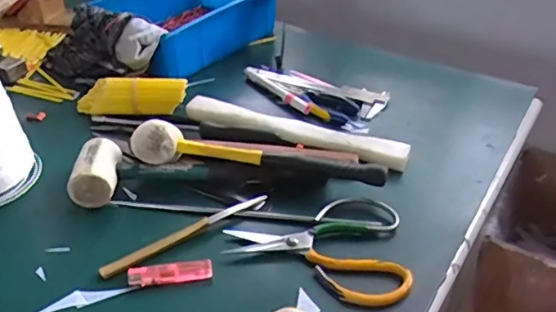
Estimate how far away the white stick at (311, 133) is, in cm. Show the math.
Edge pixels: (187, 104), (408, 158)
True size across the view ≈ 29.0 cm
Size in the image = √((408 - 187)² + (158 - 104)²) = 228 px
Focal length ≈ 530 px
Distance from the camera = focal length · true size / size in the image = 530 · 29.0 / 228 = 67.4 cm
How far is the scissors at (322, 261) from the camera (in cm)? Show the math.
Edge pixels: (228, 234), (397, 302)
True size across the view ≈ 18.6 cm
Size in the image = √((397 - 228)² + (302 - 234)²) = 182 px
Distance from the camera = focal length · true size / size in the image = 530 · 18.6 / 182 = 54.2 cm
